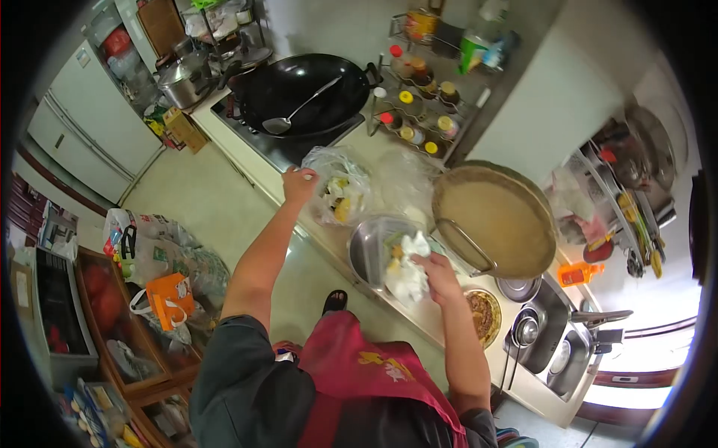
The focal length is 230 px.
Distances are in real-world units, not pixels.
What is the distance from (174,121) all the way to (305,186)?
1.730m

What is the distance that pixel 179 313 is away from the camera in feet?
2.660

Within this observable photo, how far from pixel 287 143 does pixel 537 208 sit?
838 mm

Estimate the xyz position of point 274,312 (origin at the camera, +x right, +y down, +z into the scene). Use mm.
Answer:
(-567, 563, 1390)

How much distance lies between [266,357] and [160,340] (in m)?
1.134

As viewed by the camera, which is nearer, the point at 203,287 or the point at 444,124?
the point at 444,124

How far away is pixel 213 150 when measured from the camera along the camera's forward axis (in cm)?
161.8

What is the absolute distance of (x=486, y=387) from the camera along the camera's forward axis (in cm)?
31.1

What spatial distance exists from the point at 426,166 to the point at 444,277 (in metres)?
0.429

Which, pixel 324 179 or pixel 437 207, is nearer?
pixel 437 207

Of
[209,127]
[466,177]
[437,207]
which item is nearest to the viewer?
[466,177]

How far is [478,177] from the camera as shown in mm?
421

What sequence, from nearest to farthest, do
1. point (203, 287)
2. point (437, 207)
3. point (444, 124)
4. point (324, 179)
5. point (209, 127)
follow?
point (444, 124)
point (437, 207)
point (324, 179)
point (209, 127)
point (203, 287)

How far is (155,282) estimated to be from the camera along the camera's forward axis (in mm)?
797

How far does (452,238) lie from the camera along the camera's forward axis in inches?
25.24

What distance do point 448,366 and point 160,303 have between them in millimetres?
1148

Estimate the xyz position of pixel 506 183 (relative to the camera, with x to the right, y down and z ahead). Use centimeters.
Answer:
(29.2, -8.9, 38.1)

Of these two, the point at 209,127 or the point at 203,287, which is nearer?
the point at 209,127

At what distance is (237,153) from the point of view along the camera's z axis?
854 mm

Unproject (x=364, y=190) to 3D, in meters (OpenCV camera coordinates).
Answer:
(0.016, -0.106, 0.639)

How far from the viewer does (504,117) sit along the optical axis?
42.1 centimetres

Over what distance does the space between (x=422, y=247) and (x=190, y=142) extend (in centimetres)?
224.0

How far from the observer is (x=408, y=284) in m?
0.397
